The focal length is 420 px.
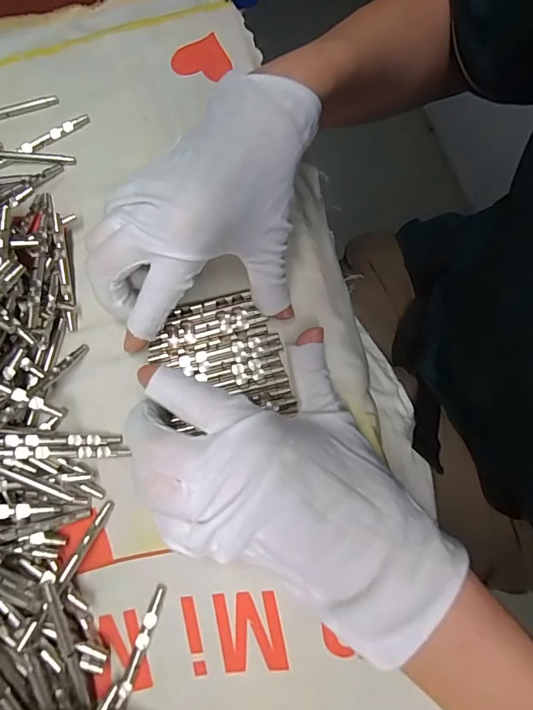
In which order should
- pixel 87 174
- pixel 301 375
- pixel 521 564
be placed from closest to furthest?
pixel 301 375
pixel 87 174
pixel 521 564

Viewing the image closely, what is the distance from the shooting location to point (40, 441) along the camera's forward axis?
208mm

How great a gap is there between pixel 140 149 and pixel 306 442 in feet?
0.677

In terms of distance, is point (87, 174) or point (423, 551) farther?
point (87, 174)

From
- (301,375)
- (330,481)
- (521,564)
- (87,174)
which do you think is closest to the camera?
(330,481)

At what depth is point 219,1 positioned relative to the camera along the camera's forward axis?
0.272 meters

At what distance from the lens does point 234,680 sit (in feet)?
0.711

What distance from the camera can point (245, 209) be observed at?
190 mm

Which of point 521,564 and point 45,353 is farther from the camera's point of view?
point 521,564

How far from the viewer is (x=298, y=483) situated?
0.180 meters

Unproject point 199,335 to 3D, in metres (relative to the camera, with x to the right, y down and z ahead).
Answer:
(-0.040, -0.013, 0.235)

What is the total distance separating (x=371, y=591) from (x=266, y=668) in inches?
3.11

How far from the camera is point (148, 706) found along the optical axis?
0.209 metres

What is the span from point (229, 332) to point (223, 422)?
65 mm

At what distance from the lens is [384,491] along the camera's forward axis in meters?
0.192

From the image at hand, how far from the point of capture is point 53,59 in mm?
254

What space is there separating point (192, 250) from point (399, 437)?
21.9cm

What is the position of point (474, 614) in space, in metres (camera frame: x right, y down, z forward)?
(0.075, 0.095, 0.182)

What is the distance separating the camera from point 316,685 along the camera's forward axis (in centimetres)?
22.0

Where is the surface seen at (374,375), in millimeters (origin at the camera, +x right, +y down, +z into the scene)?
(78, 12, 339)

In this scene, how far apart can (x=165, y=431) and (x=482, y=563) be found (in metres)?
0.324

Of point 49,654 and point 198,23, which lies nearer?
point 49,654

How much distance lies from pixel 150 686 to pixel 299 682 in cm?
7.1
